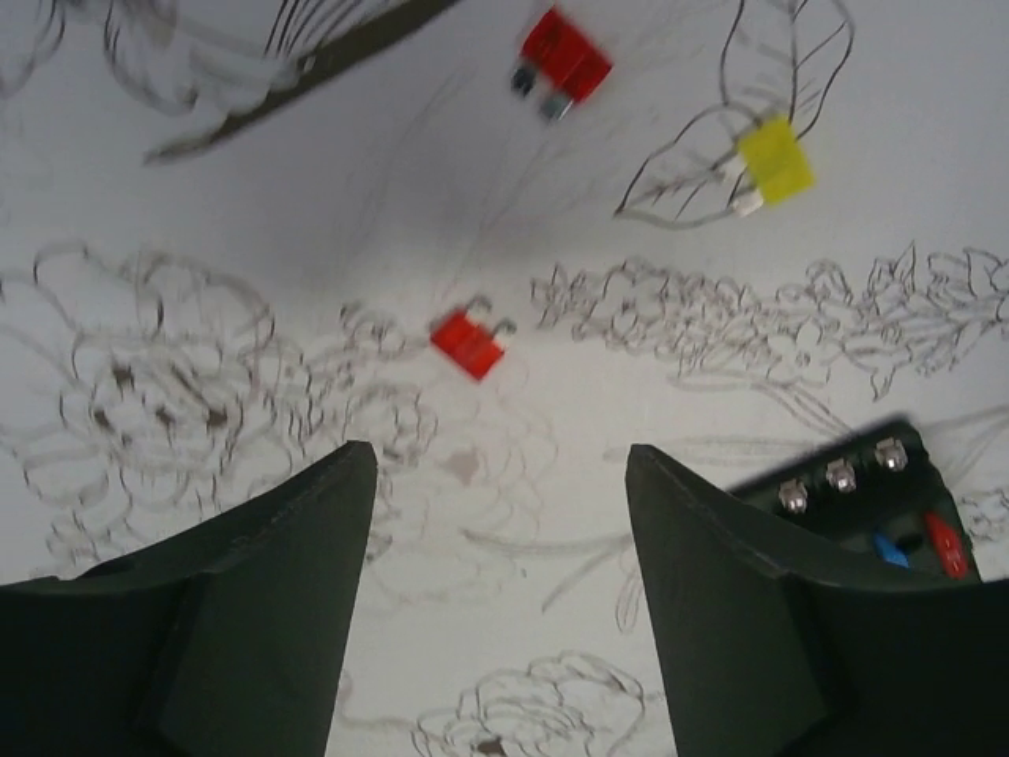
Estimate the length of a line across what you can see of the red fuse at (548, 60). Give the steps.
Real size: about 1.8 cm
Endpoints: (526, 41), (587, 95)
Apparent size = sqrt((587 - 526)^2 + (95 - 41)^2) = 81 px
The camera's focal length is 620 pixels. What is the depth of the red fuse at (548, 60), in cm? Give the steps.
Depth = focal length * real size / apparent size = 620 * 1.8 / 81 = 13.8 cm
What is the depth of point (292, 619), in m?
0.092
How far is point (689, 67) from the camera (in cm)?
14.1
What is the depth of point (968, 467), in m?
0.195
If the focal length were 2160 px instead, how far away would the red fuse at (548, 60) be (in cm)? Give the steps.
Depth = focal length * real size / apparent size = 2160 * 1.8 / 81 = 48.0 cm
